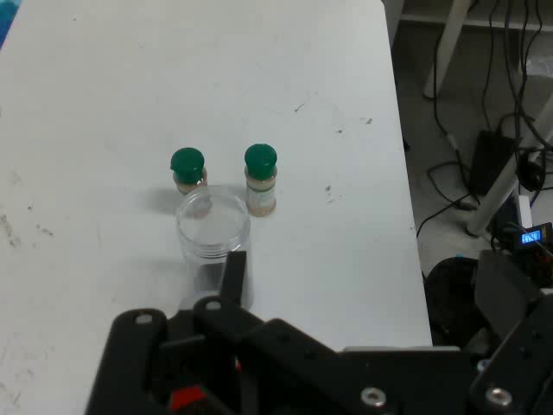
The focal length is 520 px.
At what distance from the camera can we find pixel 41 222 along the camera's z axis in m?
0.639

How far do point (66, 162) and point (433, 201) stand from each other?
2.978 ft

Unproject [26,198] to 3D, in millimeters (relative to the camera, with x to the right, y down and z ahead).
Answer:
(-312, -10, 657)

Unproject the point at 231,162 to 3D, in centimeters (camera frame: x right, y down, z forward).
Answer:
(-6.1, -5.9, 69.5)

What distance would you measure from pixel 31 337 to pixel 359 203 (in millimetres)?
408

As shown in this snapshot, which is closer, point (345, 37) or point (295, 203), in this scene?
point (295, 203)

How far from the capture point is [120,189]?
667 mm

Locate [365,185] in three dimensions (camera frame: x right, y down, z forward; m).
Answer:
(0.116, -0.028, 0.680)

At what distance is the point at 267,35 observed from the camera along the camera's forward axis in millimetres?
827

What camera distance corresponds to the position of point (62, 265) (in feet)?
2.002

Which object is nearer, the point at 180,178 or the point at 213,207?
the point at 213,207

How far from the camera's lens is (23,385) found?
1.766 feet

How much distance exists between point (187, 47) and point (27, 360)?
0.494 meters

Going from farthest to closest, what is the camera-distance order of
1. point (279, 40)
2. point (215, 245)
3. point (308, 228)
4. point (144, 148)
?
point (279, 40)
point (144, 148)
point (308, 228)
point (215, 245)

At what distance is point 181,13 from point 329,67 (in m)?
0.261

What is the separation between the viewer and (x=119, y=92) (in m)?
0.755

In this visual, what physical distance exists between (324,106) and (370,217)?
0.191 metres

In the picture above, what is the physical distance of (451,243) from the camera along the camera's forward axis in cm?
124.4

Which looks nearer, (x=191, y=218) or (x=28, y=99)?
(x=191, y=218)

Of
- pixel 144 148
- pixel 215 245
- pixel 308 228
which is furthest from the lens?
pixel 144 148

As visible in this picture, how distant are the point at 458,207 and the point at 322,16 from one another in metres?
0.657

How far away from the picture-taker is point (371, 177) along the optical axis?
27.02 inches

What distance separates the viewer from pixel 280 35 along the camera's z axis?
0.828 metres
